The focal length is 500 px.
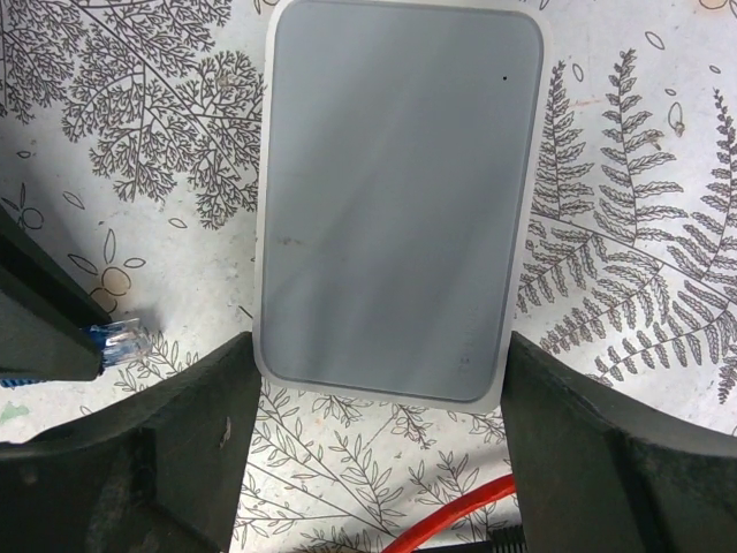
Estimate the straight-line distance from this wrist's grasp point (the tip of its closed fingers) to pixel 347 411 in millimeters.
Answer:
31

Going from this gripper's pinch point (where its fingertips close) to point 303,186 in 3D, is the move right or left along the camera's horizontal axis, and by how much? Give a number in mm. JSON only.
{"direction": "left", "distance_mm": 20}

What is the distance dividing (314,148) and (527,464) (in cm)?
9.3

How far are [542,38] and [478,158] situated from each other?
1.20 inches

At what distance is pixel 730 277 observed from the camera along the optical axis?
0.150 meters

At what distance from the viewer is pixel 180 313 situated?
161 mm

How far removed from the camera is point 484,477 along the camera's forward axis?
167mm

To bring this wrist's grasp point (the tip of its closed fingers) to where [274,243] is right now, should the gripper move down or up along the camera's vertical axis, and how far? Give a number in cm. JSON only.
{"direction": "up", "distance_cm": 2.9}

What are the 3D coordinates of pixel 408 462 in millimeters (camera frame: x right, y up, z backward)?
(14, -63, -167)

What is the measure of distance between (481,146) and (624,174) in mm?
56

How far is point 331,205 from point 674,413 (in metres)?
0.131

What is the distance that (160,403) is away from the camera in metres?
0.091

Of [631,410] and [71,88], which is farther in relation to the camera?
[71,88]

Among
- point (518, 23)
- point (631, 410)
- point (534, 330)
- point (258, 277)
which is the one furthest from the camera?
point (534, 330)

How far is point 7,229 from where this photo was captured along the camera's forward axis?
13.3 cm

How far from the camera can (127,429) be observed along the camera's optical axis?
7.8 centimetres

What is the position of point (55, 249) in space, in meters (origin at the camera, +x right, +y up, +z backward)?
(-0.099, 0.009, -0.159)

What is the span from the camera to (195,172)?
0.498ft

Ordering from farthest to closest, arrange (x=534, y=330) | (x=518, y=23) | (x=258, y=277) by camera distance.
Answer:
(x=534, y=330) > (x=258, y=277) > (x=518, y=23)

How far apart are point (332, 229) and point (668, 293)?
10.7cm

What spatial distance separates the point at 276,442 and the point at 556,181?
4.86 inches

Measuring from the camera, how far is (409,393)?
135 mm

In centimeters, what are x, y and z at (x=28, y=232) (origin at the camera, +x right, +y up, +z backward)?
(-10.7, 1.4, -15.8)

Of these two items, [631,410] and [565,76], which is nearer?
[631,410]

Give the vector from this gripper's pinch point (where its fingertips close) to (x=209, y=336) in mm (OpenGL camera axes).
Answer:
(-55, 0, -13)

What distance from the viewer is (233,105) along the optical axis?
0.485 ft

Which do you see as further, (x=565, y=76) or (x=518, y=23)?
(x=565, y=76)
